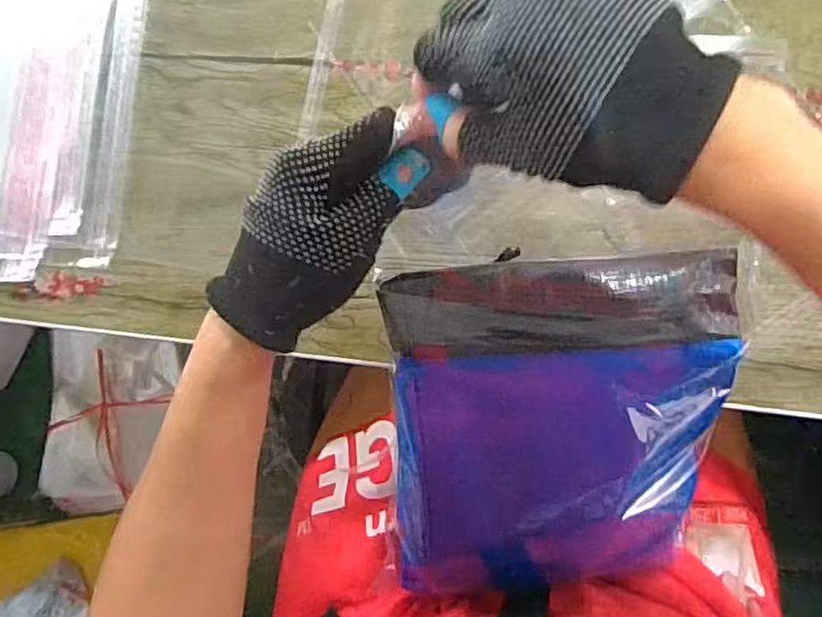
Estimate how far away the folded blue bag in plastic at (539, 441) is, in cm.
38.4
